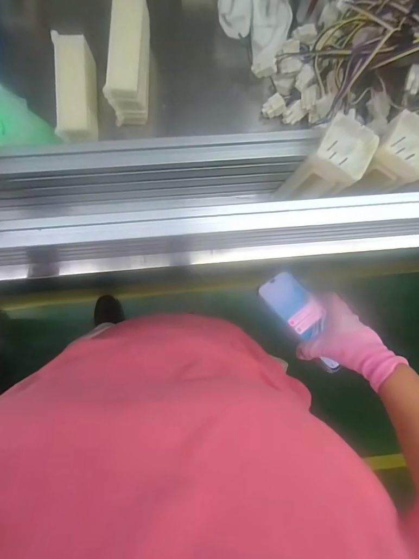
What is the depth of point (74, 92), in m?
0.426
